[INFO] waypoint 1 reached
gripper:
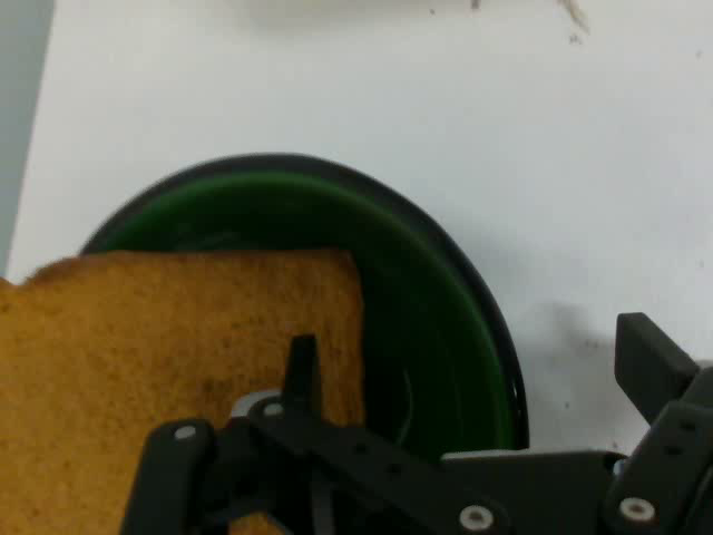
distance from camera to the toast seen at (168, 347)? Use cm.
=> 19.6
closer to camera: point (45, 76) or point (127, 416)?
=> point (127, 416)
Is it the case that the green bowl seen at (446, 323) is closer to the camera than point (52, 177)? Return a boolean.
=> true
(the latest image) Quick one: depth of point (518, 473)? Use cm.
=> 11.1
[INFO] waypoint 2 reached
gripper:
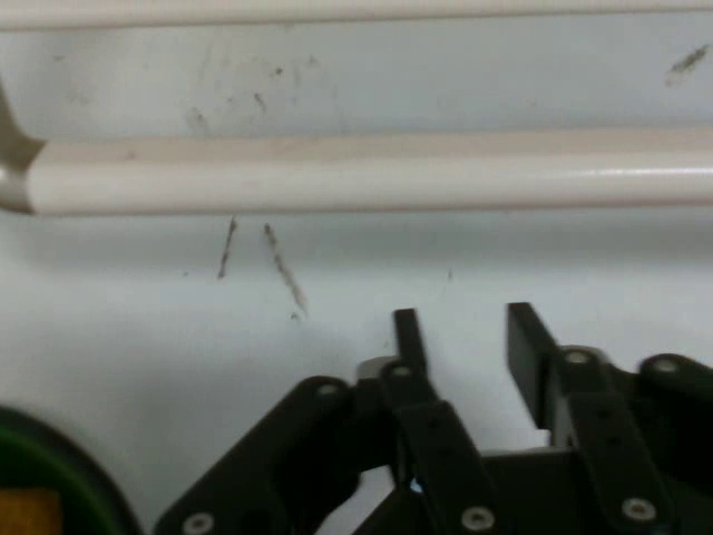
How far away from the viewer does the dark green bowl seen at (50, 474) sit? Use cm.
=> 21.4
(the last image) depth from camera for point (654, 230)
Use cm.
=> 27.5
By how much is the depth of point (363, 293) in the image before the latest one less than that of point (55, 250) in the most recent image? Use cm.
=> 5.6
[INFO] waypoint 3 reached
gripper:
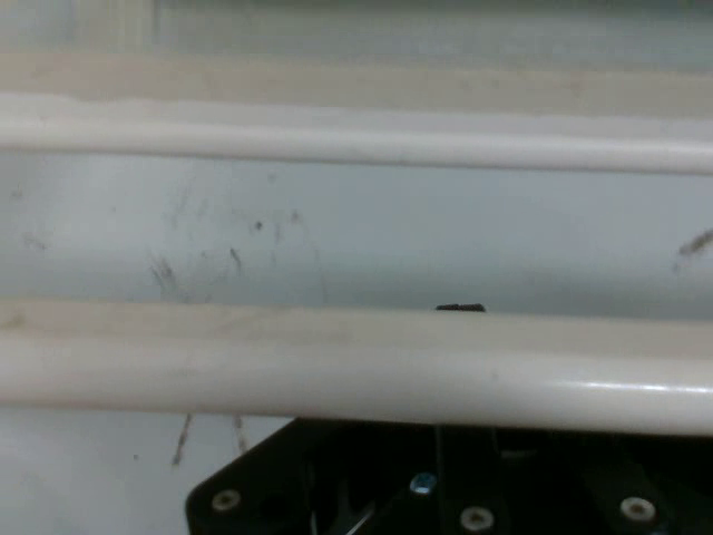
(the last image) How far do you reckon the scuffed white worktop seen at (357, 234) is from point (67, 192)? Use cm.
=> 12.4
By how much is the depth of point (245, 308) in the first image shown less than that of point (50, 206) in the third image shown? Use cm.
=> 8.1
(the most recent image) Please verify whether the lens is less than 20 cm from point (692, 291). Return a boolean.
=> false
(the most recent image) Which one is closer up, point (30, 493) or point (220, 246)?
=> point (30, 493)
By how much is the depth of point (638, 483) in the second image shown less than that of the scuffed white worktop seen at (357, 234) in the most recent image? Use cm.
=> 18.1
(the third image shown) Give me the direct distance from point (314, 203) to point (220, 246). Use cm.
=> 4.3
